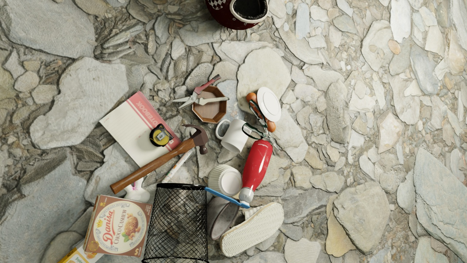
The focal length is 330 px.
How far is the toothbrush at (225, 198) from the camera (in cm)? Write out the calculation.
Opposite edges: (204, 188), (249, 207)
True span across the view ≈ 14.3 cm
Span in the image = √((249 − 204)² + (207 − 188)²) = 49 px
Distance from the camera = focal length × true span / span in the image = 330 × 14.3 / 49 = 96.3 cm
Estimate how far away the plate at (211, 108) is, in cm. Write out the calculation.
Opposite edges: (198, 118), (223, 94)
True span across the view ≈ 11.4 cm
Span in the image = √((223 − 198)² + (118 − 94)²) = 35 px
Distance from the camera = focal length × true span / span in the image = 330 × 11.4 / 35 = 107.5 cm
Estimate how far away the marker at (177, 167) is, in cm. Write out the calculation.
Opposite edges: (192, 148), (163, 183)
True span across the view ≈ 14.1 cm
Span in the image = √((192 − 163)² + (183 − 148)²) = 45 px
Distance from the camera = focal length × true span / span in the image = 330 × 14.1 / 45 = 103.4 cm
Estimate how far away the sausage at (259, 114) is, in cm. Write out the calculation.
Opposite edges: (247, 93), (273, 132)
True span across the view ≈ 16.4 cm
Span in the image = √((273 − 247)² + (132 − 93)²) = 47 px
Distance from the camera = focal length × true span / span in the image = 330 × 16.4 / 47 = 115.1 cm
